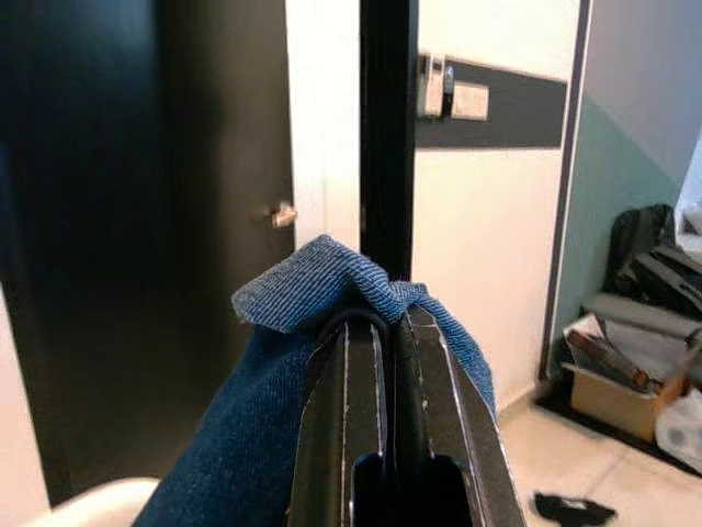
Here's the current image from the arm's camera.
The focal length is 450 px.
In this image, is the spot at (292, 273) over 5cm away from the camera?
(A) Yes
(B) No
(A)

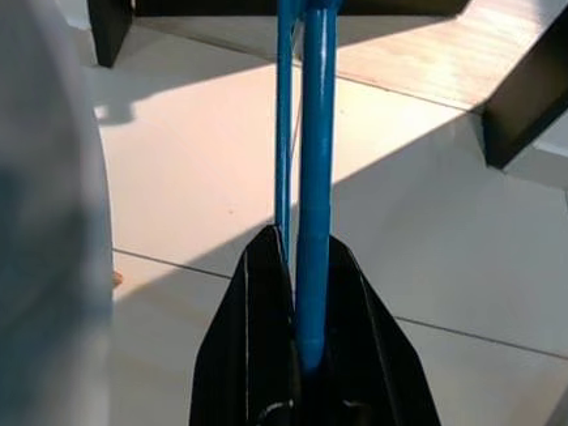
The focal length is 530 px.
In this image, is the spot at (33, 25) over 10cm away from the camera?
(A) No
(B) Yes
(B)

